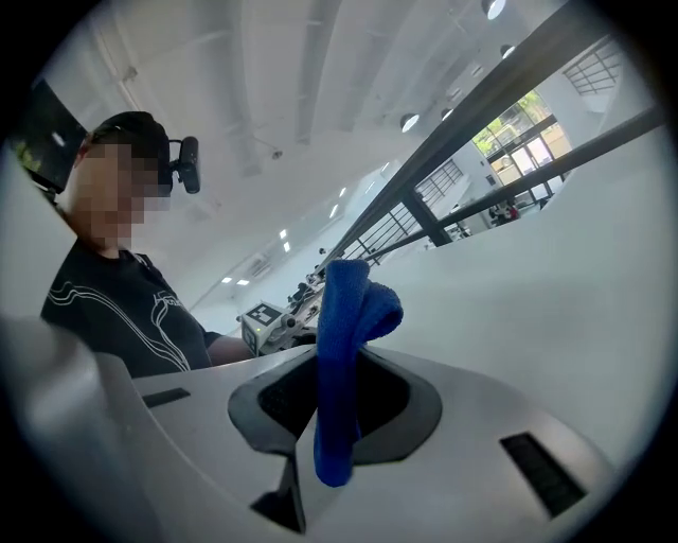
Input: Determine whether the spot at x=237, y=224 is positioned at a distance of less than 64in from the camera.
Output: no
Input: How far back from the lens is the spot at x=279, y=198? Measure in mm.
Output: The estimated depth of the spot at x=279, y=198 from the camera is 3752mm.
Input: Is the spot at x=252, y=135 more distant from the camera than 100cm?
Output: yes
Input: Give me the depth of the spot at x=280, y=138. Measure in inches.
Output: The distance from the camera to the spot at x=280, y=138 is 113.1in.
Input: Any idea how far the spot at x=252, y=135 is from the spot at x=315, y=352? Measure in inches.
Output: Between the spot at x=252, y=135 and the spot at x=315, y=352, the distance is 151.7in.
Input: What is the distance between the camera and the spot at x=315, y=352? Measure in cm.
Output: The depth of the spot at x=315, y=352 is 9.3cm.
